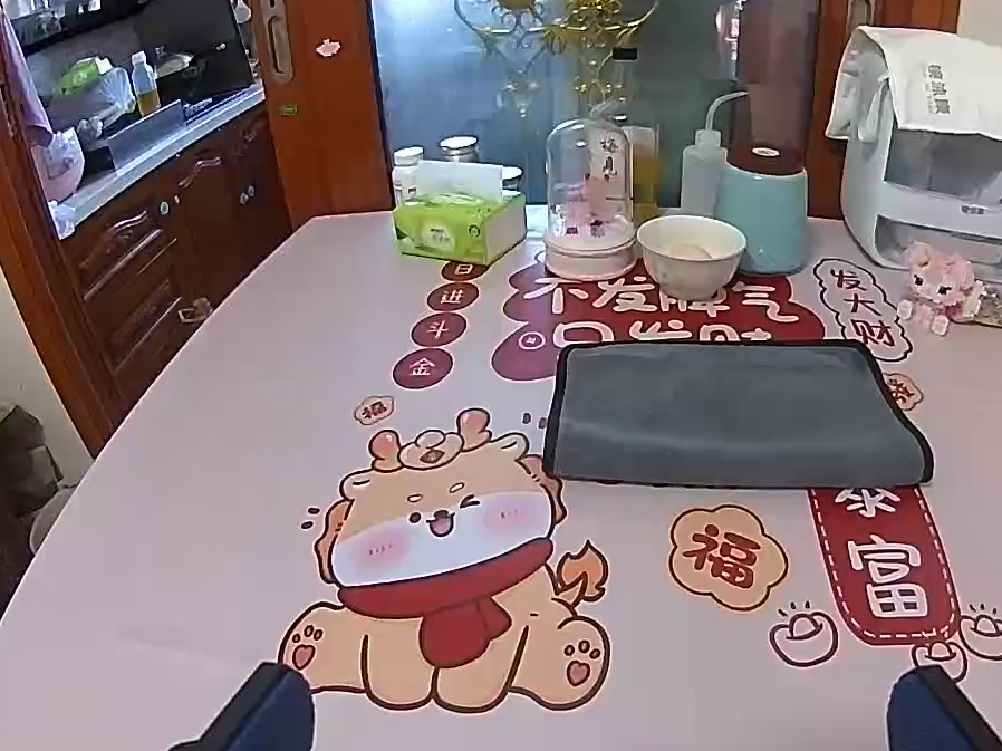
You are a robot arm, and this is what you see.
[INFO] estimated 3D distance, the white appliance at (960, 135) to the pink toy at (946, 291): 7.4 inches
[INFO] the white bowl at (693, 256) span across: 3.8 inches
